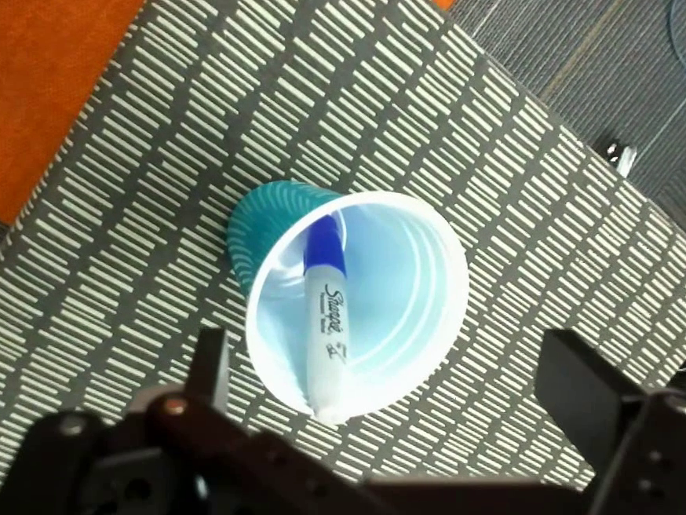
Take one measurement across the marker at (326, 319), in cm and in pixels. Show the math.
Physical size ≈ 1.8 cm
Edges: (308, 320), (347, 319)
Size in the image = √((347 − 308)² + (320 − 319)²) = 39 px
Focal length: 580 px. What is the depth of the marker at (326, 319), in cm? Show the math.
Distance = focal length × physical size ÷ size in the image = 580 × 1.8 ÷ 39 = 26.8 cm
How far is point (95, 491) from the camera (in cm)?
10.3
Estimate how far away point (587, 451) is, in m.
0.135
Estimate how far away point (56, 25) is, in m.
0.719
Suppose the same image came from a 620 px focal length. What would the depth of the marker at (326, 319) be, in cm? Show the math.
Distance = focal length × physical size ÷ size in the image = 620 × 1.8 ÷ 39 = 28.6 cm
